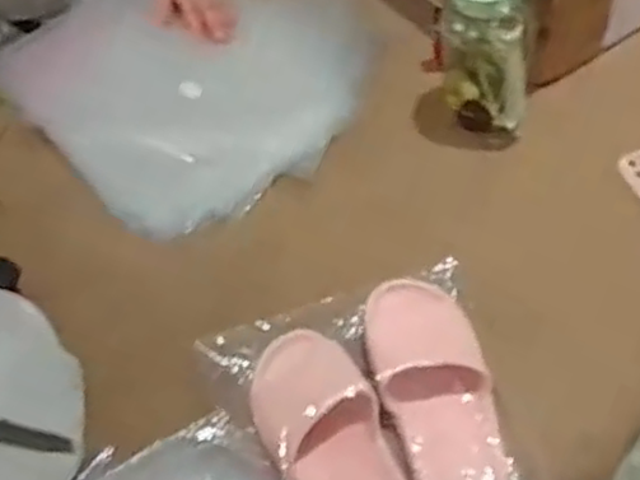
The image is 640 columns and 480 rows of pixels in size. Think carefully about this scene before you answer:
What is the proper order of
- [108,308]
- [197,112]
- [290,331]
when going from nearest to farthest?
[290,331], [108,308], [197,112]

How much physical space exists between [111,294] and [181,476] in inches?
10.07

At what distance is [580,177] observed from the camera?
3.533ft

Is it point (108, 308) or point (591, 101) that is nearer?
point (108, 308)

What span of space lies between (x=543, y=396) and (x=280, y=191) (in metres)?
0.452

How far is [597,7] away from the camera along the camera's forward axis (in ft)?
3.126

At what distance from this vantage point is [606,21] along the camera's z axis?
3.229 ft

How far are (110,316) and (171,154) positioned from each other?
0.672 feet

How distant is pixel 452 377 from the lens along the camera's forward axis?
0.760 m

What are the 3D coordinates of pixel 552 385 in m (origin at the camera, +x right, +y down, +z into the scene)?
(0.311, 0.194, 1.100)

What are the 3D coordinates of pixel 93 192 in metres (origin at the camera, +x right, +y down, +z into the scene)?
(-0.260, -0.055, 0.987)

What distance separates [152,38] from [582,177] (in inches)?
23.27

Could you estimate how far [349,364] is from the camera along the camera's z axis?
803 millimetres

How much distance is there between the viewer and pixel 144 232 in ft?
3.169

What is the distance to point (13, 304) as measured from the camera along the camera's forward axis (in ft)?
2.521

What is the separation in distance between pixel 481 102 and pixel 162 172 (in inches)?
15.10

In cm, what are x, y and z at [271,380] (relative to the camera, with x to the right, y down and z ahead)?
(-4.5, 13.3, 80.8)

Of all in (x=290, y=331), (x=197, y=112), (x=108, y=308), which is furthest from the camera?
(x=197, y=112)

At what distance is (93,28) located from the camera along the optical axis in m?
1.115

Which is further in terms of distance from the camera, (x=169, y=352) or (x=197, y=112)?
(x=197, y=112)

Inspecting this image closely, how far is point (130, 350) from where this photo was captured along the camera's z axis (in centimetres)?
91.3

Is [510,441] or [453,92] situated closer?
[453,92]

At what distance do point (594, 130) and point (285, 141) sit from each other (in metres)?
0.411
